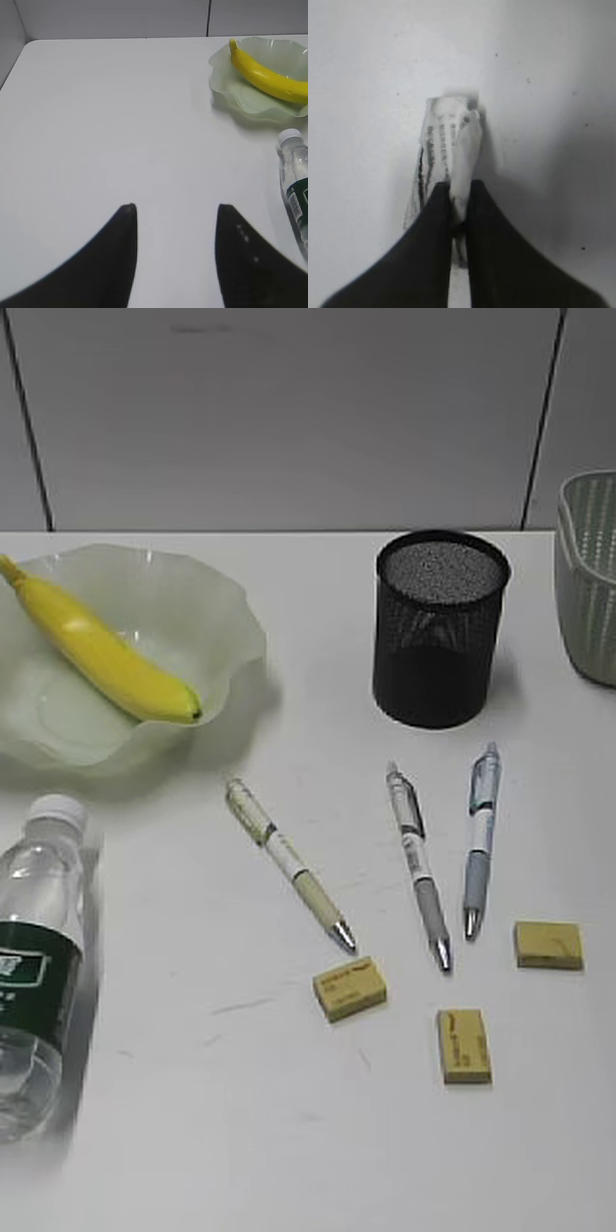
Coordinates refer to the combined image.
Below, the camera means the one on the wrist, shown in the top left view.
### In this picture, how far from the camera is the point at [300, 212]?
35 centimetres or so.

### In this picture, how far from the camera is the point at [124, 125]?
51 centimetres or so.

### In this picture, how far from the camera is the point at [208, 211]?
40 centimetres or so.

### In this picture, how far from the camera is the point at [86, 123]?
51 centimetres or so.

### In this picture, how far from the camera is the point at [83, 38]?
69 centimetres or so.

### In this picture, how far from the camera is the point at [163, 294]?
33 centimetres or so.

